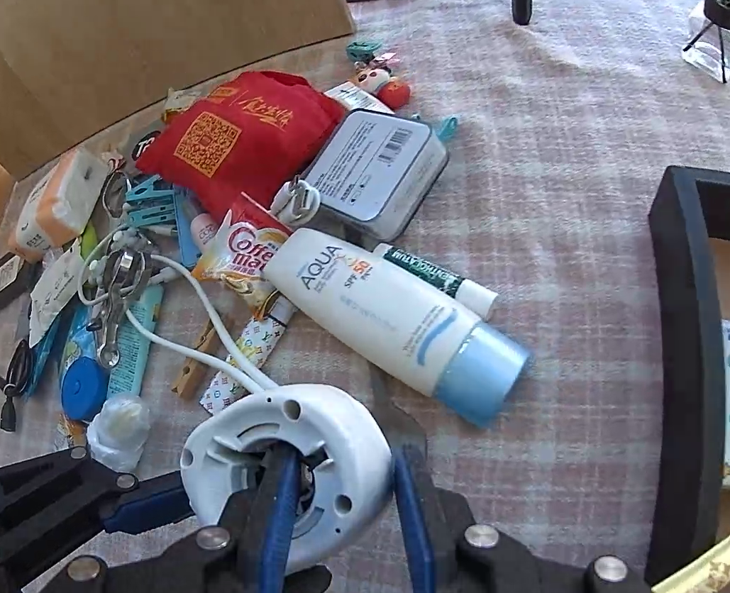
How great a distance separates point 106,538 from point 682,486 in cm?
35.5

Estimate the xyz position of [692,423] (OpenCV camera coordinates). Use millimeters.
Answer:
(135, 47, 137)

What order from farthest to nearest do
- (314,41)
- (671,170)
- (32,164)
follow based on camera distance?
(32,164) → (314,41) → (671,170)

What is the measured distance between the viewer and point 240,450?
0.375 feet

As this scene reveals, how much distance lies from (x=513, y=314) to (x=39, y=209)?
0.395 m

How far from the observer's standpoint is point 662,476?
158 mm

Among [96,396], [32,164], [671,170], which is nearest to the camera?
[671,170]

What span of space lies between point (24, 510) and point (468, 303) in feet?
0.711

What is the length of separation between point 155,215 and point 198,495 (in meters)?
0.261

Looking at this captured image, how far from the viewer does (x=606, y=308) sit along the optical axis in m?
0.200

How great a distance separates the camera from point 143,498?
13.0 centimetres

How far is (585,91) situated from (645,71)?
6.1 cm

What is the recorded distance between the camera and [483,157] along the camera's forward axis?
0.823 feet

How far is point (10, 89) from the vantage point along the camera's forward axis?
1.206 feet

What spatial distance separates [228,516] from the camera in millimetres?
83

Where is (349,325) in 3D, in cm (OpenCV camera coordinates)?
(-0.7, 1.4, 20.9)

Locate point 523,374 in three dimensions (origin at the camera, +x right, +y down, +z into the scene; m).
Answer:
(0.078, 0.037, 0.202)

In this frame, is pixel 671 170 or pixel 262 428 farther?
pixel 671 170

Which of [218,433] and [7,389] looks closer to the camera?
[218,433]

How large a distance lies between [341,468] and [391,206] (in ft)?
0.501

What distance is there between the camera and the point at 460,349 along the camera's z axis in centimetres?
18.9

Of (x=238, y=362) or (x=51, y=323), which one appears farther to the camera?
(x=51, y=323)

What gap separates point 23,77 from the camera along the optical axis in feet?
1.173
